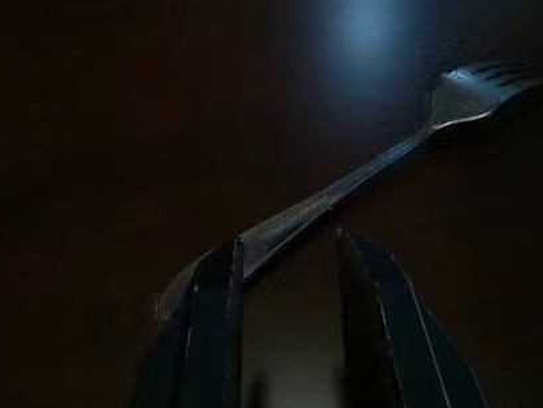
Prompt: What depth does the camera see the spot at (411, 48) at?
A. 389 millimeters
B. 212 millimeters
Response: B.

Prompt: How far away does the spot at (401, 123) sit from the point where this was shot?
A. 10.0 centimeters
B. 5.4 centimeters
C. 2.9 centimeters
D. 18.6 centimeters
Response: D.

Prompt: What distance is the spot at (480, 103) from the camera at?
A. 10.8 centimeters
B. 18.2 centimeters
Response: B.

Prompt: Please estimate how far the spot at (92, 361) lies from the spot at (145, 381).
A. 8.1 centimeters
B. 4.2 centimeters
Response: A.

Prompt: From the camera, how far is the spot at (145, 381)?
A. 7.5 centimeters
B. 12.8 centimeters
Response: A.

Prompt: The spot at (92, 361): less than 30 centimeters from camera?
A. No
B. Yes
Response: B.

